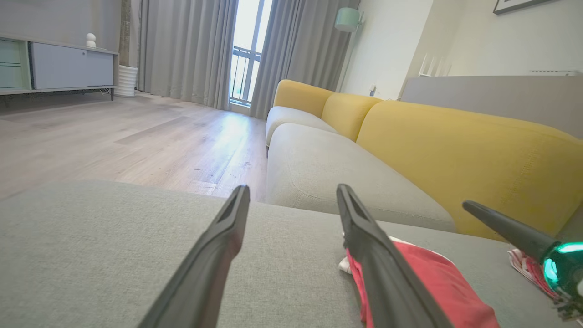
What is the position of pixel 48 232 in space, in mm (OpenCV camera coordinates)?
(-270, 65, 233)

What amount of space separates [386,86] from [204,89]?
2613mm

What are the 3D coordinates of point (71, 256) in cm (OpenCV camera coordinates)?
(-21.9, 8.3, 21.1)

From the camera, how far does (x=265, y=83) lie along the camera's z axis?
11.194 ft

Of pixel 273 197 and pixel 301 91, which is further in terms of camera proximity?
pixel 301 91

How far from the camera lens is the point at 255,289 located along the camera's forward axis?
0.731ft

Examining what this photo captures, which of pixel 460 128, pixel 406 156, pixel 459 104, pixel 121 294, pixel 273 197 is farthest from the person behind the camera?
pixel 459 104

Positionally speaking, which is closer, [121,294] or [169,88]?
[121,294]

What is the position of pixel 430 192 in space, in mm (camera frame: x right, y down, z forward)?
(539, 75, 857)

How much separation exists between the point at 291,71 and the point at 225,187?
275.5cm

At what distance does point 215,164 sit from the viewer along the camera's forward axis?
1.447 m

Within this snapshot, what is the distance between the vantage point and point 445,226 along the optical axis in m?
0.657

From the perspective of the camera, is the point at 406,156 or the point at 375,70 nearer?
the point at 406,156

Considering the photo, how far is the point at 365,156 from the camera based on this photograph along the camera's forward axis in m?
1.056

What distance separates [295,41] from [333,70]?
2.328ft

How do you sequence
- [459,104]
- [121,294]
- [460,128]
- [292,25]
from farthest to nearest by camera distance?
[292,25]
[459,104]
[460,128]
[121,294]

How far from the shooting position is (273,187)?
0.771 metres

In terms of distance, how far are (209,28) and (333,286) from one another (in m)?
3.773

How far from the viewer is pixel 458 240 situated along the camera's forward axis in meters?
0.455

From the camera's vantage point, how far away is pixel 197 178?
122.2 centimetres

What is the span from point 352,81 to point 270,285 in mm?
3050

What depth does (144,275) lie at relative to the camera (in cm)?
21.0

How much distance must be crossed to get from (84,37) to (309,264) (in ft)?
10.382
